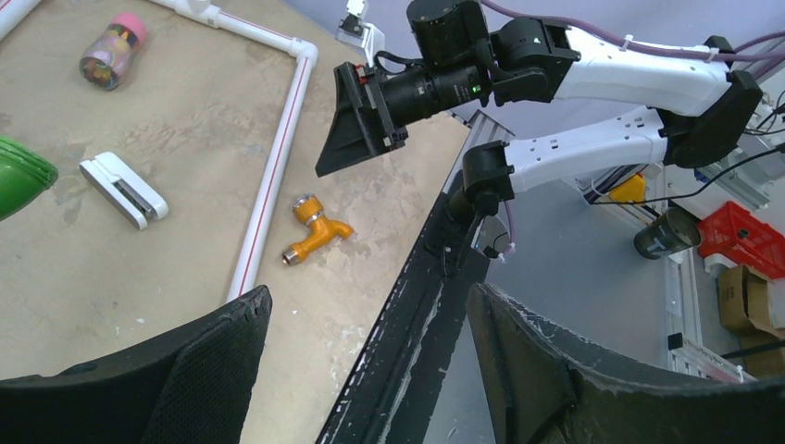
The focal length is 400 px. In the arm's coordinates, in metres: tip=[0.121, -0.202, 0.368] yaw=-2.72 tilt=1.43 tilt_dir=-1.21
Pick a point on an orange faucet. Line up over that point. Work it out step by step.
Orange faucet: at (325, 227)
Spot straight below the gripper: (263, 421)
Offset right in the image ≈ 0.036 m
Offset up in the image ≈ 0.239 m
Image right, in the arm's axes = (cos(yaw), sin(yaw)) = (cos(-2.72), sin(-2.72)) = (-0.912, -0.409)
Image up, in the arm's axes = (-sin(yaw), cos(yaw)) = (0.409, -0.912)
Move = offset right * image right + offset up * image up = 0.036 * (-0.912, -0.409) + 0.239 * (0.409, -0.912) = (0.065, -0.233) m
New position = tip + move = (0.121, -0.202) + (0.065, -0.233) = (0.186, -0.435) m
Distance to move = sqrt(0.065^2 + (-0.233)^2) = 0.242 m
Lined up before the move (within 0.02 m)? 0.242 >= 0.02, so no
